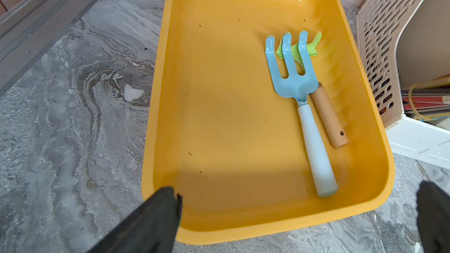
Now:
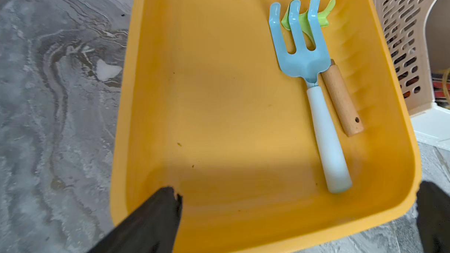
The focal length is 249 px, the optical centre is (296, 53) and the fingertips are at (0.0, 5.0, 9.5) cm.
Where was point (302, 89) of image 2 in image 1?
[294, 108]
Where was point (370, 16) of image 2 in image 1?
[349, 45]
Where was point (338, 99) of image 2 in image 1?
[325, 115]
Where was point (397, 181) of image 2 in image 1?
[375, 182]
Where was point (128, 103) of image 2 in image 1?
[155, 118]
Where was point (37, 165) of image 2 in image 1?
[75, 169]
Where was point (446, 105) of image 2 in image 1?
[414, 116]
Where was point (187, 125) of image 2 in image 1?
[196, 137]
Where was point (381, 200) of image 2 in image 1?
[362, 198]
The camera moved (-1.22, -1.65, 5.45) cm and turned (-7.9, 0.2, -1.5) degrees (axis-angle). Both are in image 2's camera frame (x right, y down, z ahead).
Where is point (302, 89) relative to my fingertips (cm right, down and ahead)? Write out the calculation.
Match in image 1: (294, 108)
Lens distortion: small, but non-square pixels can throw off triangulation
Depth ≈ 29.4 cm
Right of the camera ≈ 0.7 cm
Down from the camera ≈ 4.0 cm
Offset = (right, down, depth) − fingertips = (0.7, 4.0, 29.4) − (0.0, 5.0, 9.5) = (0.7, -1.0, 19.9) cm
Between the fingers? no
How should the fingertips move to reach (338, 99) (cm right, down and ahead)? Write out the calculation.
Match in image 1: (325, 115)
Lens distortion: small, but non-square pixels can throw off triangulation
Depth ≈ 28.9 cm
Right of the camera ≈ 4.9 cm
Down from the camera ≈ 5.0 cm
Offset = (right, down, depth) − fingertips = (4.9, 5.0, 28.9) − (0.0, 5.0, 9.5) = (4.9, 0.0, 19.4) cm
Between the fingers? no
